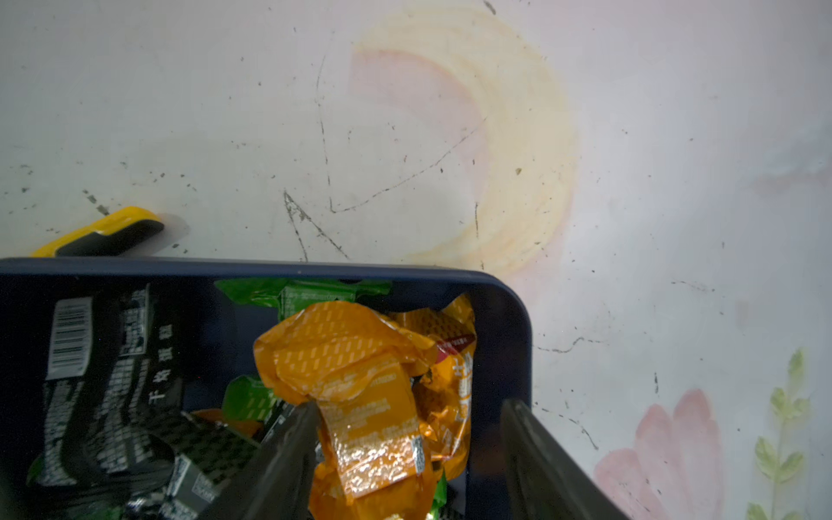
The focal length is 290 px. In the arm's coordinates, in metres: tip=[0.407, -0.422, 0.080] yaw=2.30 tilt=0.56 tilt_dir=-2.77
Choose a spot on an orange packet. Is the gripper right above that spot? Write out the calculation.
Orange packet: pixel (443, 387)
Where the gripper would land: (403, 402)
Gap right in the image ≈ 0.023 m
Gap up in the image ≈ -0.006 m (measured in the arm's xy plane; from this camera angle, the point appears above the landing spot)
Image right, in the arm's axes = (cos(yaw), sin(yaw)) = (cos(2.30), sin(2.30)) = (-0.666, 0.746)
Image up, in the arm's axes = (-sin(yaw), cos(yaw)) = (-0.746, -0.666)
Move = gap right × image right + gap up × image up = 0.023 × (-0.666, 0.746) + (-0.006) × (-0.746, -0.666) = (-0.011, 0.021) m
Goal = tip + move = (0.407, -0.422) + (-0.011, 0.021) = (0.396, -0.401) m
Distance to move = √((-0.011)² + 0.021²) = 0.024 m
Lined up (within 0.02 m)? 0.024 ≥ 0.02, so no
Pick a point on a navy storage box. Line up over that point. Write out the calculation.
Navy storage box: pixel (507, 342)
Where the gripper would land: (403, 402)
Gap right in the image ≈ 0.045 m
Gap up in the image ≈ 0.016 m
Image right, in the arm's axes = (cos(yaw), sin(yaw)) = (cos(2.30), sin(2.30)) = (-0.666, 0.746)
Image up, in the arm's axes = (-sin(yaw), cos(yaw)) = (-0.746, -0.666)
Move = gap right × image right + gap up × image up = 0.045 × (-0.666, 0.746) + 0.016 × (-0.746, -0.666) = (-0.042, 0.023) m
Goal = tip + move = (0.407, -0.422) + (-0.042, 0.023) = (0.365, -0.399) m
Distance to move = √((-0.042)² + 0.023²) = 0.048 m
Already lined up (within 0.02 m)? 0.048 ≥ 0.02, so no
